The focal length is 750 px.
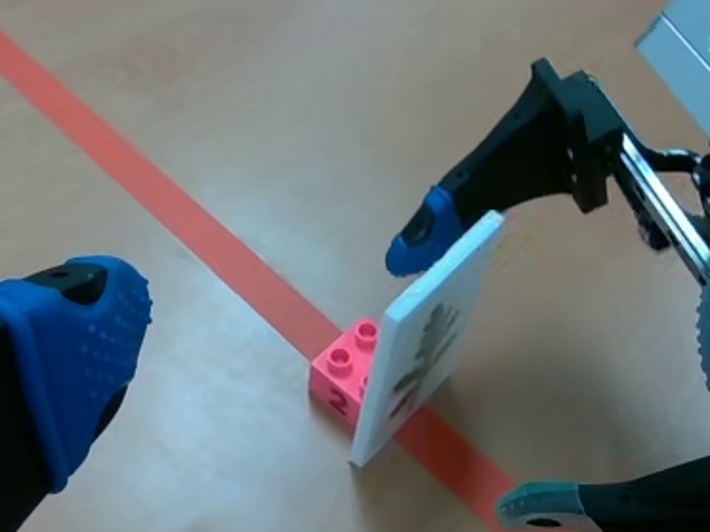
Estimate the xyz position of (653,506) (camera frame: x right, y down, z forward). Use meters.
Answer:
(0.074, 0.060, 0.185)

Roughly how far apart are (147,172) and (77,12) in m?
0.128

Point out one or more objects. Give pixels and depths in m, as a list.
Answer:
- small pink brick (346, 367): 0.270 m
- card (428, 336): 0.232 m

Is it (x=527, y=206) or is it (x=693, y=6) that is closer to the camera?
(x=693, y=6)

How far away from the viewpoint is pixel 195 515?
0.253 meters

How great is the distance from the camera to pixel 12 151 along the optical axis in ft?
1.122

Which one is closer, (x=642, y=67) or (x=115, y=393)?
(x=115, y=393)

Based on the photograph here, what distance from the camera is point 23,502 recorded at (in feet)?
0.309

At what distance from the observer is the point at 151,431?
0.269 m

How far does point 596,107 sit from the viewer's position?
0.759 ft

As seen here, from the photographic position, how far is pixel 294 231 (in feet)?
1.079

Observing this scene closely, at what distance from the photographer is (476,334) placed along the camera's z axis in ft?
1.001

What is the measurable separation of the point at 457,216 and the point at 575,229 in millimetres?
104

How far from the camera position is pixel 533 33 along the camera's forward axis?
1.416 ft

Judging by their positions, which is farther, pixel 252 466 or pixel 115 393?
pixel 252 466

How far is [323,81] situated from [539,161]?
16.8 centimetres

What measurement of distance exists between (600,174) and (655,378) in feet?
0.341

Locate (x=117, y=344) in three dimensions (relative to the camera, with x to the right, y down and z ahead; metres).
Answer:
(-0.034, 0.011, 0.107)
